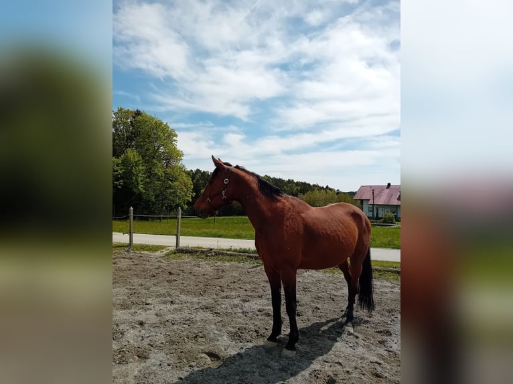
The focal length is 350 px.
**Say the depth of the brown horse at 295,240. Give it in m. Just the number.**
3.22

